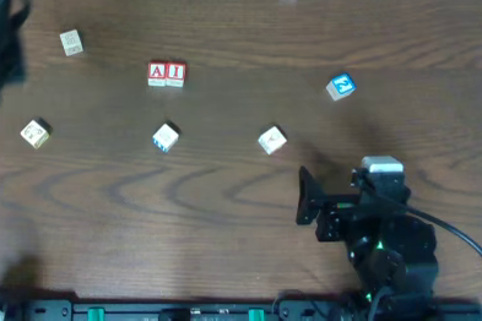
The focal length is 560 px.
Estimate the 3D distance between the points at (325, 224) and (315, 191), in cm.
4.3
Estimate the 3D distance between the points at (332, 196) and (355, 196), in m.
0.029
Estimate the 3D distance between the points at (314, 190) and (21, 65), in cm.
40.1
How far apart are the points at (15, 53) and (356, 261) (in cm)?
46.9
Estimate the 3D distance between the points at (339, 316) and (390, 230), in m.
0.169
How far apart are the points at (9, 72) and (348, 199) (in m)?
0.446
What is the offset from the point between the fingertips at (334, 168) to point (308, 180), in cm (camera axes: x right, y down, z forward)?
-5.0, 1.0, -5.2
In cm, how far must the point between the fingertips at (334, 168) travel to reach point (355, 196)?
8.5
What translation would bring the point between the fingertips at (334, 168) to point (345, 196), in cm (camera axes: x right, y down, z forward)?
-1.1, 2.6, -8.2
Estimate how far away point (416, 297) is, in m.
0.607
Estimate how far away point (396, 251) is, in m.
0.585
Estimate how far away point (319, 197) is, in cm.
71.0
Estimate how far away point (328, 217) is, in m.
0.704
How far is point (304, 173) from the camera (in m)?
0.767
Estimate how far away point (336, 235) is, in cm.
73.5
